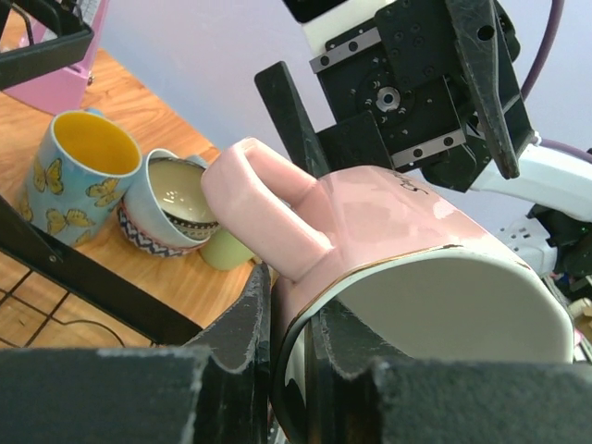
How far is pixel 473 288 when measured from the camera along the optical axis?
0.117 m

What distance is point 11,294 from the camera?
0.326 metres

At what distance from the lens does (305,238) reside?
0.099 metres

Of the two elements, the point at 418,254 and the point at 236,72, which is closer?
the point at 418,254

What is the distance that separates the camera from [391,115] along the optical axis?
0.259 meters

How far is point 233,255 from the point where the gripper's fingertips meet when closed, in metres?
0.378

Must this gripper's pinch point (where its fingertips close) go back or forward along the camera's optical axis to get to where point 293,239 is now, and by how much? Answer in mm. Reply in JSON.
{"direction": "back", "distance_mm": 50}

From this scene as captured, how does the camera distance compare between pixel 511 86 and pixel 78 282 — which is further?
pixel 78 282

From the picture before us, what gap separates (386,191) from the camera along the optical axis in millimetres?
119

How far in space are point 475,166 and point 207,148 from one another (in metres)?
0.501

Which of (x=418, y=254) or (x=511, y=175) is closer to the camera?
(x=418, y=254)

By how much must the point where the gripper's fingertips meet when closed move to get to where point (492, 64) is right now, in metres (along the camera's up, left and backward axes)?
(0.097, -0.098, -0.047)

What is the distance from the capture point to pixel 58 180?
352 millimetres

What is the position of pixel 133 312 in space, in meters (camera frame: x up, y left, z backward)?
(-0.084, 0.151, -0.371)

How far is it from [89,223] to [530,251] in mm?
489

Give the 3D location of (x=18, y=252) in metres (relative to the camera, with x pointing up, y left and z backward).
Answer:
(-0.027, 0.241, -0.344)

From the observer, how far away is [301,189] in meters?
0.130

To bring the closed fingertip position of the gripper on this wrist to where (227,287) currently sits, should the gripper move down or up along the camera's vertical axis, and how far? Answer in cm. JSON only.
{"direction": "down", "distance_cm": 6.8}

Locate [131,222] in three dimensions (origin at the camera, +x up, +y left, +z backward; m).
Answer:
(-0.001, 0.174, -0.423)

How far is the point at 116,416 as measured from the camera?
0.101 ft

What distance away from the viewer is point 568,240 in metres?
0.455

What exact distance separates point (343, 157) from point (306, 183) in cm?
14.2

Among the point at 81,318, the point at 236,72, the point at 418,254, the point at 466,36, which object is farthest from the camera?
the point at 236,72

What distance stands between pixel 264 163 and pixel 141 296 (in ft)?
0.938

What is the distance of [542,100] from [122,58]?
2.513ft

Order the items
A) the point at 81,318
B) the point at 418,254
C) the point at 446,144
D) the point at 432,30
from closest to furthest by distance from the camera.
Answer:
1. the point at 418,254
2. the point at 432,30
3. the point at 446,144
4. the point at 81,318

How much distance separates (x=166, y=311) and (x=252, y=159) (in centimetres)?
29.0
